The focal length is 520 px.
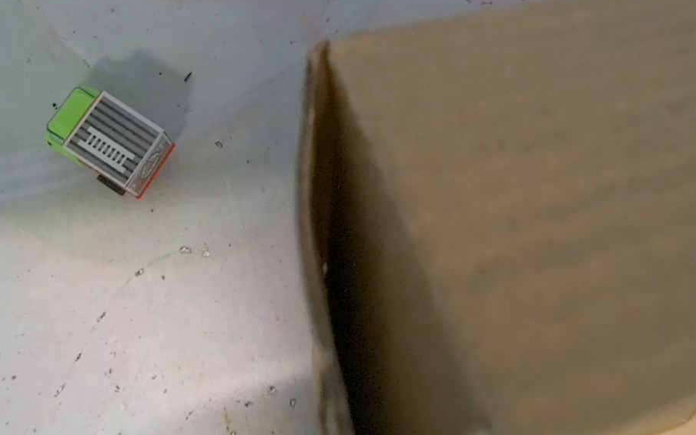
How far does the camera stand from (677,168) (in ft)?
0.199

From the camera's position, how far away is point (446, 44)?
7.1cm

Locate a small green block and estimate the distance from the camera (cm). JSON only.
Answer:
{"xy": [109, 141], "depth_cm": 20.3}

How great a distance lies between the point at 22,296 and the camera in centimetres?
22.7

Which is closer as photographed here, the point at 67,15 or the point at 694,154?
the point at 694,154

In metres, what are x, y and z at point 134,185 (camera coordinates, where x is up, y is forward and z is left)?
(0.013, 0.209, 0.086)

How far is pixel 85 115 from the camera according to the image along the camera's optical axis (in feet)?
0.667

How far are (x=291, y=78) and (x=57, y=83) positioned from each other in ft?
0.356

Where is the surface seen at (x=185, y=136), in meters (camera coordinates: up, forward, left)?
(0.037, 0.246, 0.078)

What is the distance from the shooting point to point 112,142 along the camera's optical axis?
0.667 ft

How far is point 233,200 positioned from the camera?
0.247 metres

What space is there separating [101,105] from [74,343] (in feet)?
0.318

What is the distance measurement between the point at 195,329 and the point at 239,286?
2.5 cm

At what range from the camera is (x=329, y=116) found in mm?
70

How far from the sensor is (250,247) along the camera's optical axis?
24.7 centimetres

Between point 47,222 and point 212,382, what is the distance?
0.099 m

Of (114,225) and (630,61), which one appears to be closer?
(630,61)

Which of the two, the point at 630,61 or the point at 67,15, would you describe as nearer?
the point at 630,61
